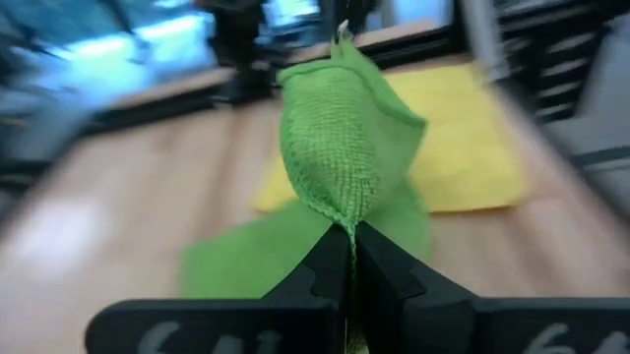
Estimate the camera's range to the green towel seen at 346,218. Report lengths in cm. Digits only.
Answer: 10.9
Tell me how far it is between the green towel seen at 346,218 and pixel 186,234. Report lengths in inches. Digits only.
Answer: 12.3
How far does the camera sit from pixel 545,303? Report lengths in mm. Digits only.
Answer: 35
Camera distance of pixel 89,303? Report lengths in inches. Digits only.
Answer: 12.9
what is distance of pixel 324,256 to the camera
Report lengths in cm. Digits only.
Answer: 7.8
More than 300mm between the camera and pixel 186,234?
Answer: Yep.
